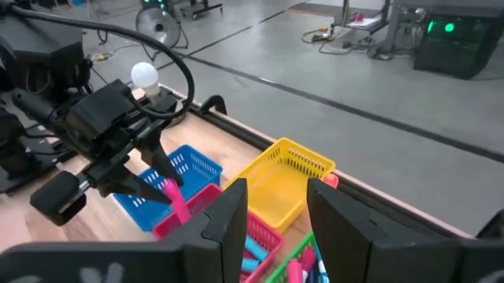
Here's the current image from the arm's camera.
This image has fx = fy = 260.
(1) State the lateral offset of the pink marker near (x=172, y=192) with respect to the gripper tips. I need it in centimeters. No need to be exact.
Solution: It's 10 centimeters to the left.
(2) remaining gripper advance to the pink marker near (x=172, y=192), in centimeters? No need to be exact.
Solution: That'd be 16 centimeters.
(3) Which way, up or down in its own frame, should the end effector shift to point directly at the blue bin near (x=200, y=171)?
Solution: Move down.
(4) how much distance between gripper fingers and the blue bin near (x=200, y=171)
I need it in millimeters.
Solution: Around 397 millimeters, I'd say.
